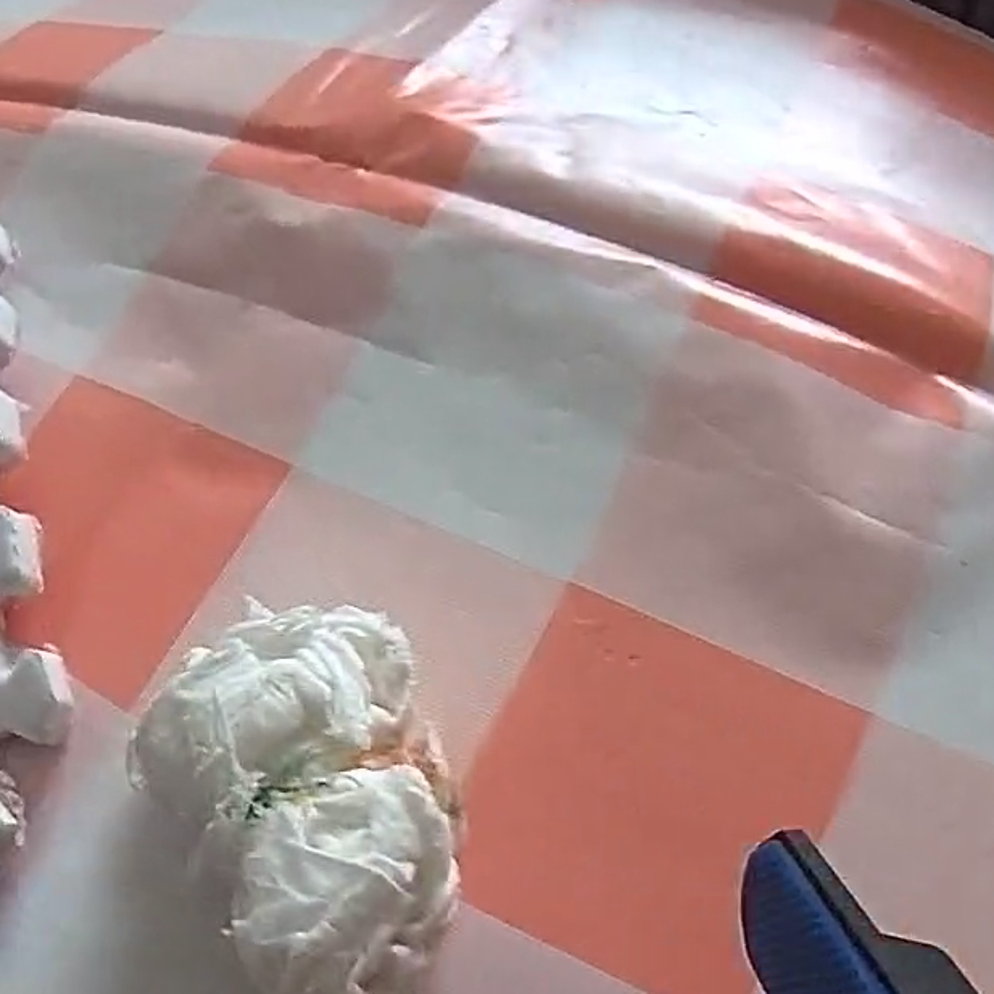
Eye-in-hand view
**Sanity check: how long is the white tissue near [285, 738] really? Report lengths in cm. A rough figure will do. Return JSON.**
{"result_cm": 5}

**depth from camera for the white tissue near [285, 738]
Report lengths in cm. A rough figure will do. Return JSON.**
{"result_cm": 13}

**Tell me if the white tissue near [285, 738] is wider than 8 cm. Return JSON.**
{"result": false}

